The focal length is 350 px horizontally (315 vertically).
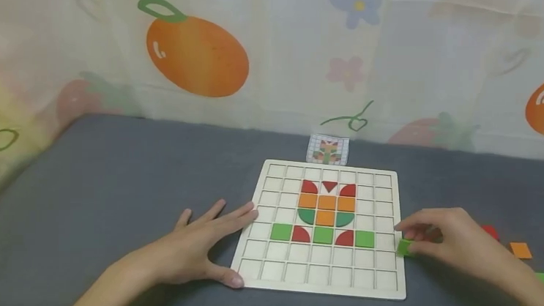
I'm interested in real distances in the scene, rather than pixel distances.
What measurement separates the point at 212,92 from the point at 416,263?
432 millimetres

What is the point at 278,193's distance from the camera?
1.849 ft

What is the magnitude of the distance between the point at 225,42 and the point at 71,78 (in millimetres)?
296

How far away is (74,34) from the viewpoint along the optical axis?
600 millimetres

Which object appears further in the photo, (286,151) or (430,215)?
(286,151)

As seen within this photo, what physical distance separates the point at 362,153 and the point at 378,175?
0.058m

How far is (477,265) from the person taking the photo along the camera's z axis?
35.8cm

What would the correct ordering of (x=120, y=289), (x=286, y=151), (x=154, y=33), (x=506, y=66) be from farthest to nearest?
1. (x=286, y=151)
2. (x=154, y=33)
3. (x=506, y=66)
4. (x=120, y=289)

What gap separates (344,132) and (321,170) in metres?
0.093

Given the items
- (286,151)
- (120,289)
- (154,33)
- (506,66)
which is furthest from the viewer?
(286,151)

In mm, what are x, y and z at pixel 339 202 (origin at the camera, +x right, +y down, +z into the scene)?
(104, 85, 543)

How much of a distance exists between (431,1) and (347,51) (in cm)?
13.6

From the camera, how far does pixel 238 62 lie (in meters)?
0.556

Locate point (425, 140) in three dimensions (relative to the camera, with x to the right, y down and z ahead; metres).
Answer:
(0.281, -0.024, 0.613)

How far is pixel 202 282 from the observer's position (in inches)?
18.60

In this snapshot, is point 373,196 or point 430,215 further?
point 373,196

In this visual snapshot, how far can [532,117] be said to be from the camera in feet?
1.717

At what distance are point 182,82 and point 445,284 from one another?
0.519 meters

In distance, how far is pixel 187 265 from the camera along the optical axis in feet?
1.422

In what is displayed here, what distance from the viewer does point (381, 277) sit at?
0.459 m

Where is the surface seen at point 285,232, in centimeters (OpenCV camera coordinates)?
(2.1, 12.3, 51.5)

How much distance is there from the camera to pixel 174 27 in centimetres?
53.1

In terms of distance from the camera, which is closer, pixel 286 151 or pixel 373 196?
pixel 373 196
